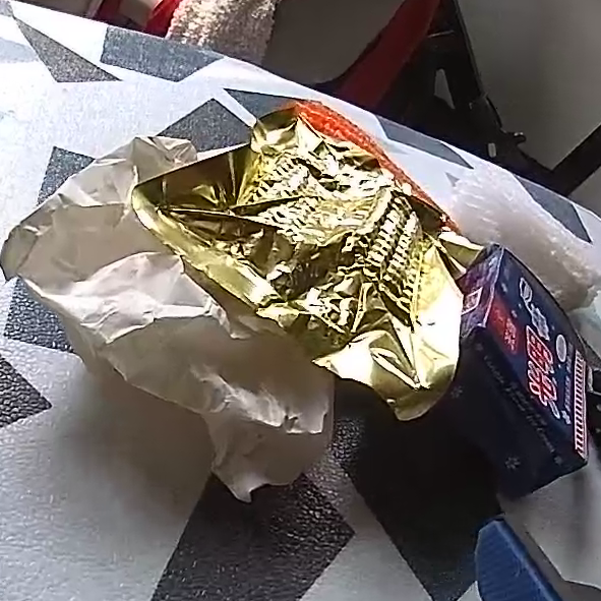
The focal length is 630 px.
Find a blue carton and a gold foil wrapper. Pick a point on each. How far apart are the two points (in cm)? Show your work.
Blue carton: at (516, 397), depth ≈ 22.7 cm
Gold foil wrapper: at (300, 222), depth ≈ 22.1 cm
Gap in the image plane ≈ 10.8 cm
Depth gap = 22.7 - 22.1 = 0.6 cm
Straight-line distance = sqrt(gap in the image plane^2 + depth gap^2) = sqrt(10.8^2 + 0.6^2) = 10.8 cm
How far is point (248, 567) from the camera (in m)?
0.187
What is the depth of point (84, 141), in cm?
33.4
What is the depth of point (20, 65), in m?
0.381
